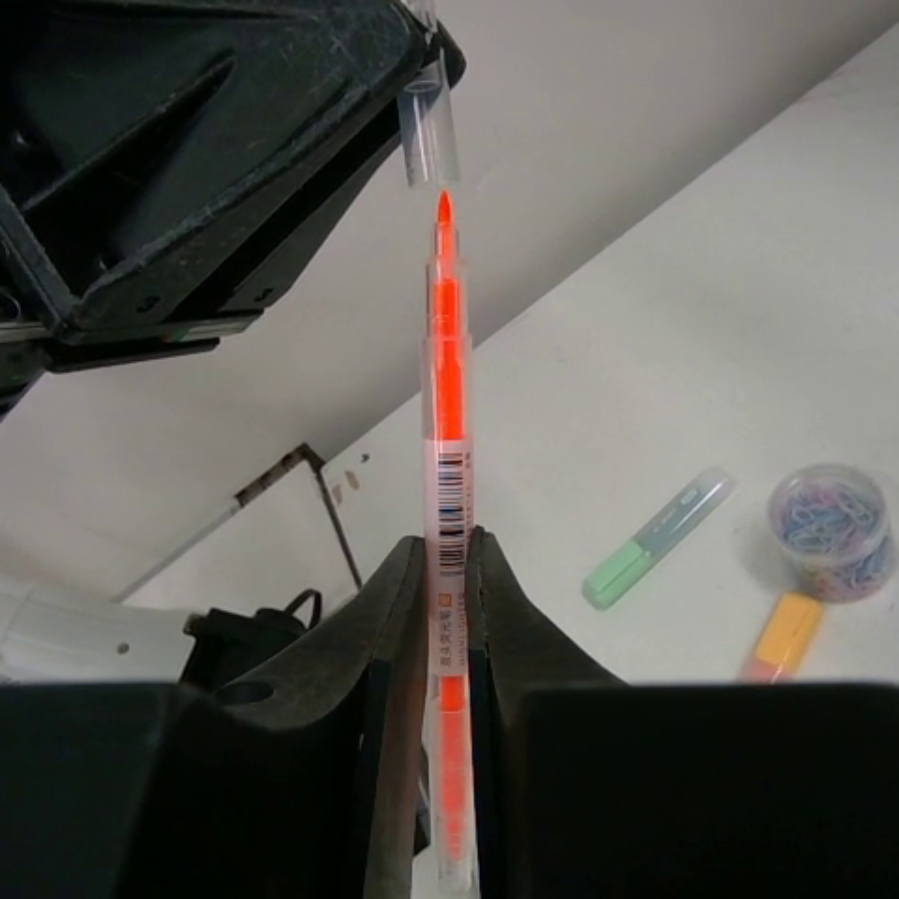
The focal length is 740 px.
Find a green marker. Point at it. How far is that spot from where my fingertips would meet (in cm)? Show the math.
Where the fingertips would meet: pixel (451, 550), depth ≈ 14.9 cm
Green marker: pixel (671, 525), depth ≈ 47.8 cm
Forward = object depth - fingertip depth = 47.8 - 14.9 = 32.9 cm
Right of the fingertips ≈ 13.1 cm
Down from the fingertips ≈ 2.6 cm
Total distance = √(forward² + right² + down²) = √(32.9² + 13.1² + 2.6²) = 35.5 cm
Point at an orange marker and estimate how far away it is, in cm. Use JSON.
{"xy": [446, 345], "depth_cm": 13.8}
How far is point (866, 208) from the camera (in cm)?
56.3
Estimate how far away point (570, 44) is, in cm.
61.7
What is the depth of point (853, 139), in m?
0.614
